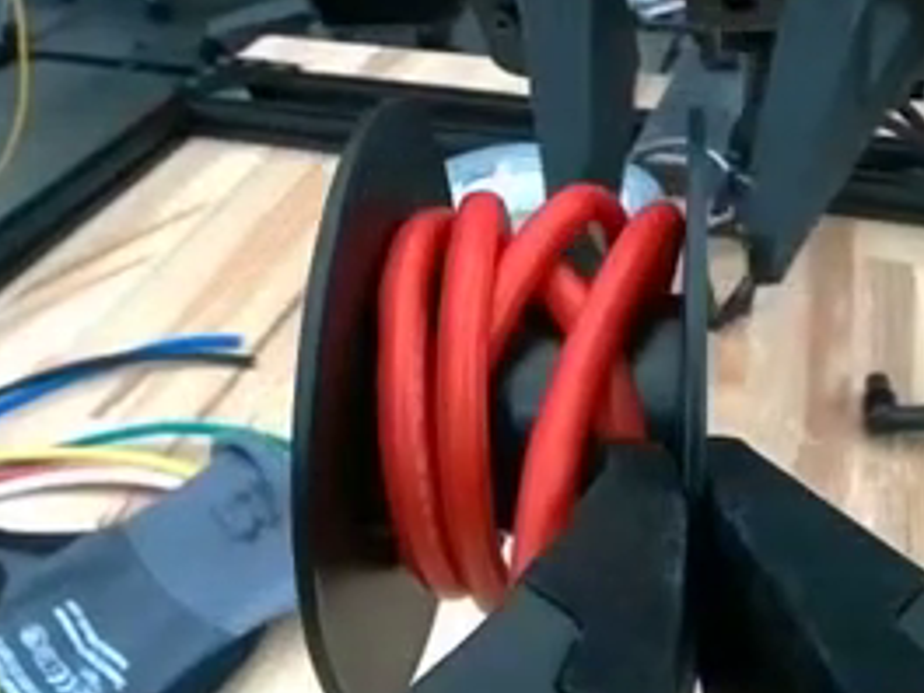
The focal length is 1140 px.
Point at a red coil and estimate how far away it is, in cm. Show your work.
Position in the image: (463, 278)
Edge pixels: (384, 364), (641, 415)
Size in pixels = sqrt((641 - 384)^2 + (415 - 364)^2) = 262 px
True size ≈ 2.8 cm
Distance = focal length * true size / size in pixels = 1140 * 2.8 / 262 = 12.2 cm
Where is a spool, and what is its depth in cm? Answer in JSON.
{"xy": [362, 603], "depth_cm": 12.2}
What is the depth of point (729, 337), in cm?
53.2
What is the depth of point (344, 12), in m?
0.24
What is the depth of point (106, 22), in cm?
332.8
